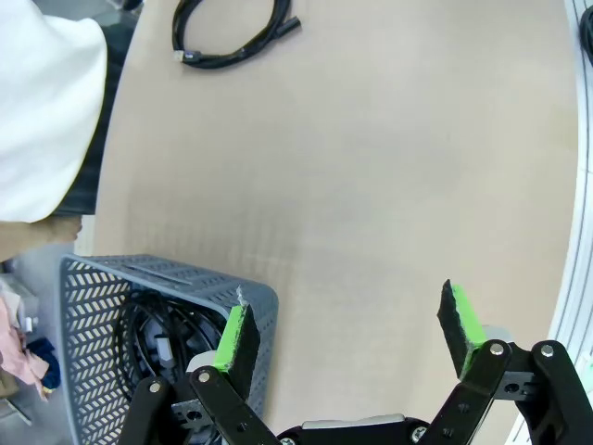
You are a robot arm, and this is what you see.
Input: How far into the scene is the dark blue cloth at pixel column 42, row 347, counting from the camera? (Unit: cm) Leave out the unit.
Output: 171.1
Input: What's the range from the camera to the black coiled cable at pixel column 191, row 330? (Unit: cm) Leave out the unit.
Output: 35.7
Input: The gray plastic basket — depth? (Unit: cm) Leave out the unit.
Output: 33.8
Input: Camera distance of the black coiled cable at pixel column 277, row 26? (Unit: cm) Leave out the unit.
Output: 33.8
